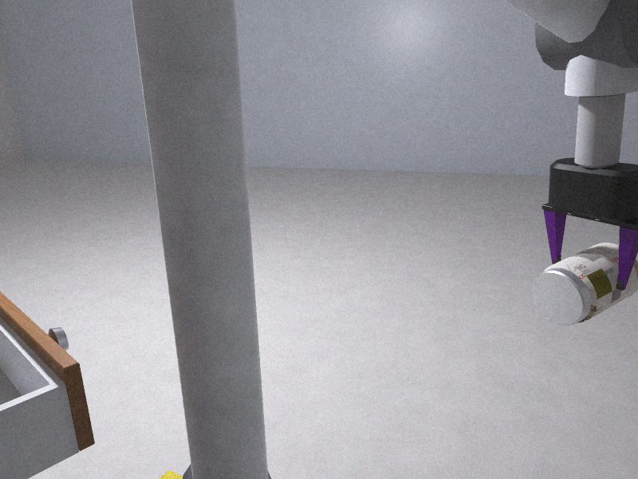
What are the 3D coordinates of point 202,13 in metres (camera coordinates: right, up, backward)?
(-0.078, 0.152, -0.329)

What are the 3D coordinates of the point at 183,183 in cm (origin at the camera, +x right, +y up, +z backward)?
(-10.0, 4.1, -35.9)

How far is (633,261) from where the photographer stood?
55.5 centimetres

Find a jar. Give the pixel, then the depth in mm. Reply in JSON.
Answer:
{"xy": [582, 285], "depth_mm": 558}

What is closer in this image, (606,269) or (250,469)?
(250,469)

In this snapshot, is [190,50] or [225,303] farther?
[225,303]

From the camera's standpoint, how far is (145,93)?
0.352 m

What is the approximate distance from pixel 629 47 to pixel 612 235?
1.668 meters

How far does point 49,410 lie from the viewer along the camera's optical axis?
1.219 ft

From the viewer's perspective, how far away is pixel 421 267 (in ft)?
5.256

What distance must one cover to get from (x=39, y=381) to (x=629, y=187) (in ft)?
1.946

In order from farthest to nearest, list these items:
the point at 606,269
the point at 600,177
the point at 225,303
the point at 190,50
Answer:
the point at 606,269 → the point at 600,177 → the point at 225,303 → the point at 190,50

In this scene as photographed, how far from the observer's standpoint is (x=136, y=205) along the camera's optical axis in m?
2.513

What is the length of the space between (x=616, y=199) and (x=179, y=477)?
26.98 inches

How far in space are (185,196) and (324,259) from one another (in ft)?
4.418

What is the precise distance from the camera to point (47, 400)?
1.211 feet

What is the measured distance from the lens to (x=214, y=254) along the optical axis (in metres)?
0.378

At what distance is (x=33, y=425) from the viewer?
365 millimetres
